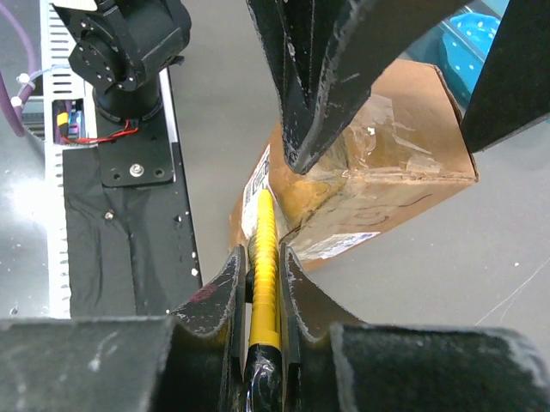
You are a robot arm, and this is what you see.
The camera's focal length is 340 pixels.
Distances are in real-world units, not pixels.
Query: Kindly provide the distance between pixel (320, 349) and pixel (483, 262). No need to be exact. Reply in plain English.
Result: approx 18 inches
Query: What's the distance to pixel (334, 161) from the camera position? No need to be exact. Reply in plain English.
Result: The depth is 5 inches.
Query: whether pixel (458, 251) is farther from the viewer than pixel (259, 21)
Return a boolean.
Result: True
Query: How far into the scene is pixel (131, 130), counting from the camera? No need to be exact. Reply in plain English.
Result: Approximately 14 inches.
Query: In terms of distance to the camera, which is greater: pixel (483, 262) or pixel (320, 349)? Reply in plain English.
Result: Pixel (483, 262) is the more distant one.
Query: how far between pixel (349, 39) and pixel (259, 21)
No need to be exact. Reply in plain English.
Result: About 2 inches.
